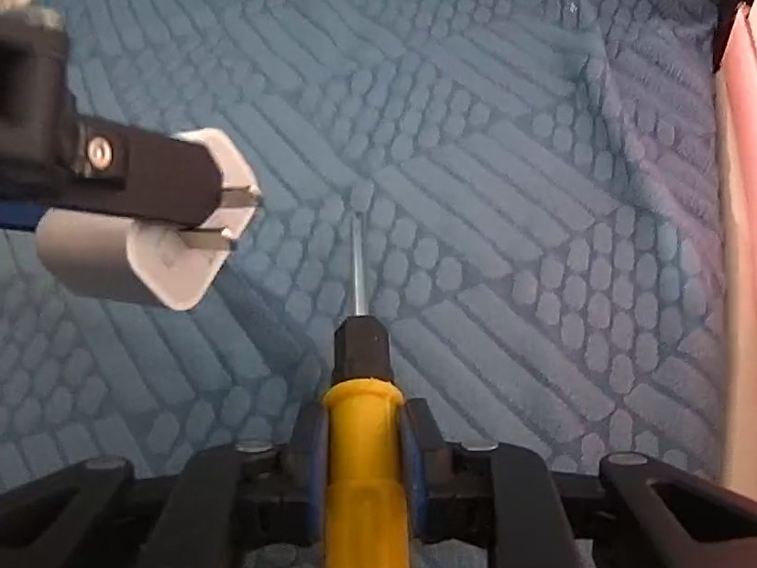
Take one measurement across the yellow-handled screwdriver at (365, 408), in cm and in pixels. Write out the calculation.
Actual size ≈ 1.4 cm
Edges: (326, 410), (399, 408)
Size in pixels = √((399 - 326)² + (410 - 408)²) = 73 px
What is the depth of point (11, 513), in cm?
7.0
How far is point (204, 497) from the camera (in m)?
0.08
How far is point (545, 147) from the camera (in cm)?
25.1
